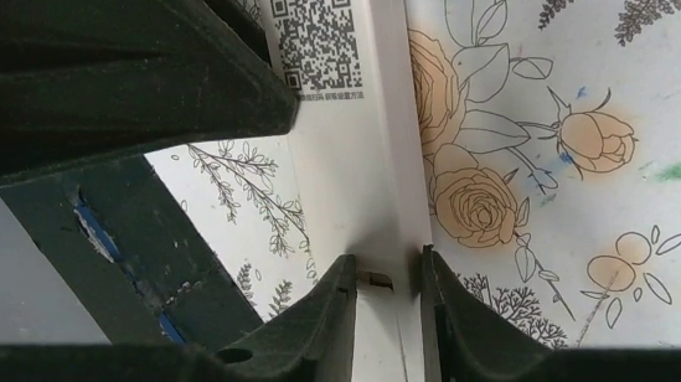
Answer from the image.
> Does the ray from the fingers go within 3 centimeters of the smooth white boxy remote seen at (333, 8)?
nope
> Estimate depth: the smooth white boxy remote.
~12.0 centimeters
